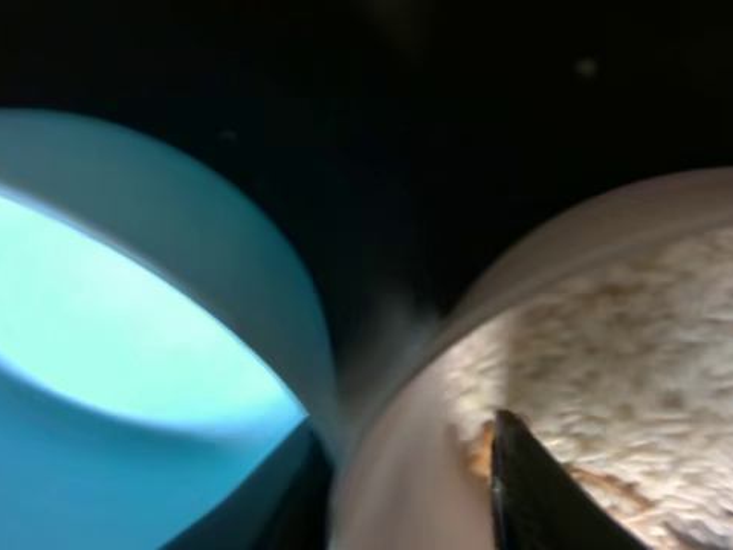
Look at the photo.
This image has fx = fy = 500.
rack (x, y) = can't see any rack
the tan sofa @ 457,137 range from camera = no tan sofa in view
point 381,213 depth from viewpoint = 10.3 centimetres
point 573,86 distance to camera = 8.1 centimetres
